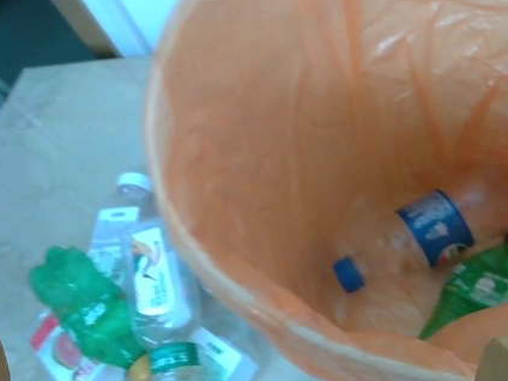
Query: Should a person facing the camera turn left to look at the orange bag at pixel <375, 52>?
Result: yes
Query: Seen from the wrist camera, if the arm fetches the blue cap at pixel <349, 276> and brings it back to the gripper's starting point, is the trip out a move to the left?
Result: no
